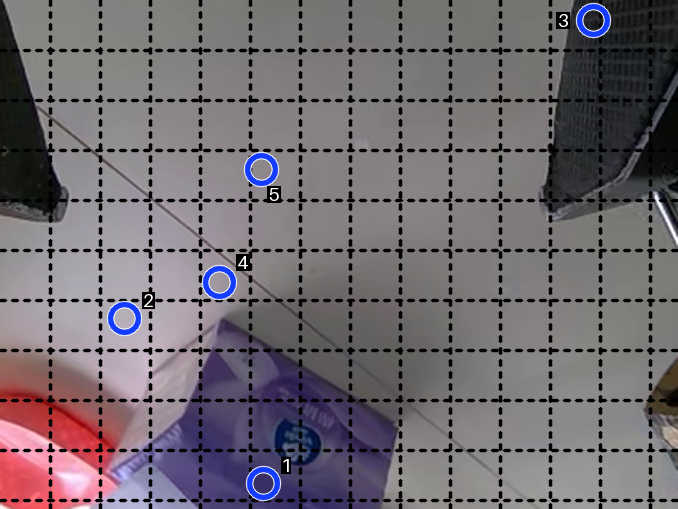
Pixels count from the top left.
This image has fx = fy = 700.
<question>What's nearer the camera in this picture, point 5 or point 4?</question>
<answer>Point 5.</answer>
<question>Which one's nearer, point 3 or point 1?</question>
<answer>Point 3.</answer>
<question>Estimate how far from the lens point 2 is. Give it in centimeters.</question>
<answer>38.6 centimeters.</answer>
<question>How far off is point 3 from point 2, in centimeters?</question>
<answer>34.7 centimeters.</answer>
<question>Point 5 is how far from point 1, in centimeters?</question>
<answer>15.4 centimeters.</answer>
